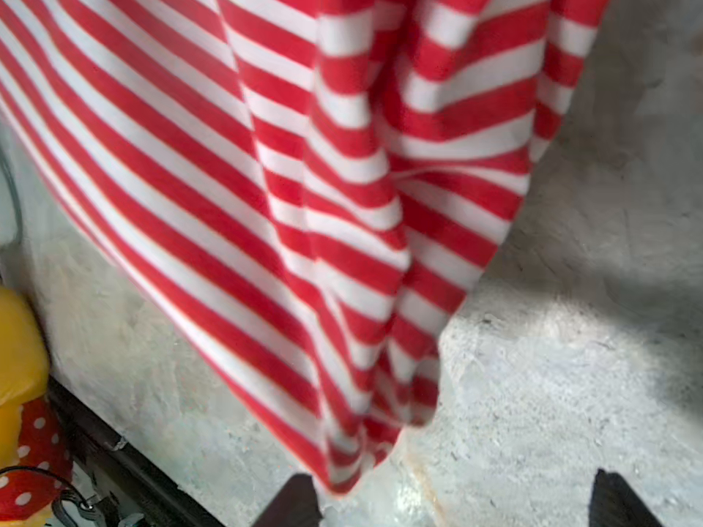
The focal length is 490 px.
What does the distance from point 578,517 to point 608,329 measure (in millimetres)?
53

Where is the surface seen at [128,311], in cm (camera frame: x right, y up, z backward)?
(-12.4, -2.4, -32.1)

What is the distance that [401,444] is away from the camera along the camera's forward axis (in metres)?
0.174

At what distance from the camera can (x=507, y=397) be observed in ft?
0.445

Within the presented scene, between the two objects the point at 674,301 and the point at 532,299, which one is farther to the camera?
the point at 532,299

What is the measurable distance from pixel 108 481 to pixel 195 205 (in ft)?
1.160

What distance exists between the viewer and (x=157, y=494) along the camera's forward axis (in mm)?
361

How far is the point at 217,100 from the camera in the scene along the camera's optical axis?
0.099 meters

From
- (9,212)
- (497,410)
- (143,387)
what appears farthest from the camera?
(9,212)

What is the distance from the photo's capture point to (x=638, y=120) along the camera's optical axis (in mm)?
91

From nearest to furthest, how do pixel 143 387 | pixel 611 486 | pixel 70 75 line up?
pixel 611 486, pixel 70 75, pixel 143 387

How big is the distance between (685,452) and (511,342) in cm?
4.6

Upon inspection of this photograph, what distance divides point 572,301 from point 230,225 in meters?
0.078

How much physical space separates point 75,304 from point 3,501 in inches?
5.95

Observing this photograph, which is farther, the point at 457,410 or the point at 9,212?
the point at 9,212

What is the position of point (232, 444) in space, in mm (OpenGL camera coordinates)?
(-55, -83, -269)

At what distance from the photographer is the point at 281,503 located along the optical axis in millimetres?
93

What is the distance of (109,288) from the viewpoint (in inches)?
13.09

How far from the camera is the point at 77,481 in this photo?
18.79 inches

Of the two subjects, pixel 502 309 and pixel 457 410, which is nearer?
pixel 502 309

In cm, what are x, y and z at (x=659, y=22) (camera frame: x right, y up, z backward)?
(5.9, 4.4, -8.3)

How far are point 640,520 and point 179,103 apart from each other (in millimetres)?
105

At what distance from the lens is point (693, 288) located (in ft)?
0.302
